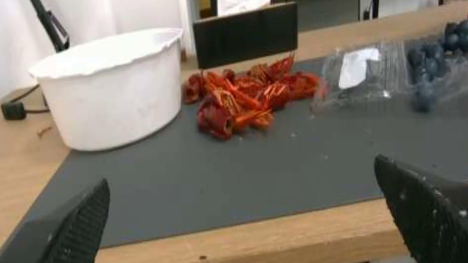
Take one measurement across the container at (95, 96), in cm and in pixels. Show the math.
Real size ≈ 17.8 cm
Edges: (50, 109), (179, 73)
Size in the image = √((179 − 50)² + (109 − 73)²) = 134 px
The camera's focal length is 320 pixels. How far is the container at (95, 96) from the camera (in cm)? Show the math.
Depth = focal length × real size / size in the image = 320 × 17.8 / 134 = 42.5 cm
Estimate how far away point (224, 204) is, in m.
0.300
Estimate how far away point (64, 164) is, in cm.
42.2
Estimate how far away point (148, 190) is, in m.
0.339
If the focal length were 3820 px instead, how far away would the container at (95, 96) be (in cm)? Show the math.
Depth = focal length × real size / size in the image = 3820 × 17.8 / 134 = 507.4 cm
